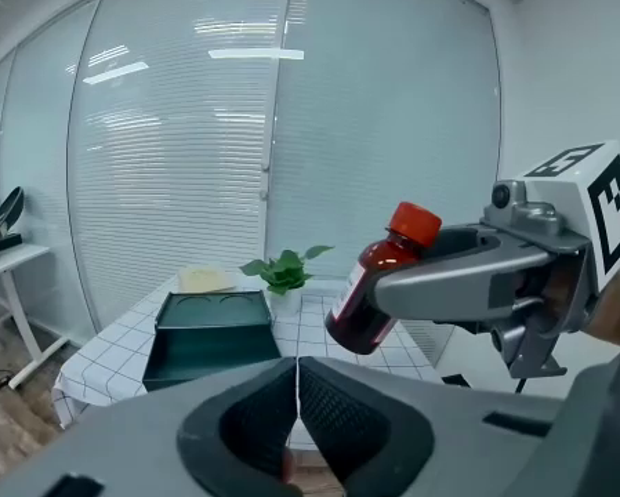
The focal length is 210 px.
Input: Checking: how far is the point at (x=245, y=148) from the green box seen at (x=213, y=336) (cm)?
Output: 69.1 centimeters or so.
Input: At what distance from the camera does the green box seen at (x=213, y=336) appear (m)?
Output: Depth: 0.386 meters.
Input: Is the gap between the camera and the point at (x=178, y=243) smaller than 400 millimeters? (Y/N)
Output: N
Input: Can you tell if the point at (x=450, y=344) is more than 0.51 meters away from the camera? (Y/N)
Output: Y
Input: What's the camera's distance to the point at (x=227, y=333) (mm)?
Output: The camera is 395 millimeters from the point at (x=227, y=333).
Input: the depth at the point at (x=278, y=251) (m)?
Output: About 0.866 meters.
